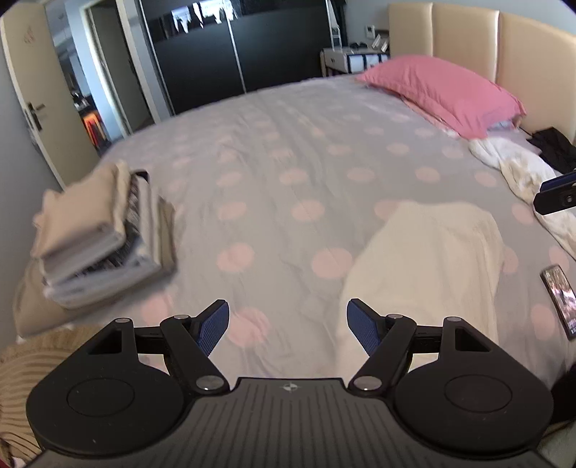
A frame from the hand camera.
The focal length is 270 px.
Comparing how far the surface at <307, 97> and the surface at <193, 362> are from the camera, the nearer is the surface at <193, 362>.
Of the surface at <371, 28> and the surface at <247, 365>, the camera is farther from the surface at <371, 28>.
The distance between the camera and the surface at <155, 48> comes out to 1.68m.
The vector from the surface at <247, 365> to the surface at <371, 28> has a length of 2.43m.
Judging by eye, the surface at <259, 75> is 2.13m from the camera.
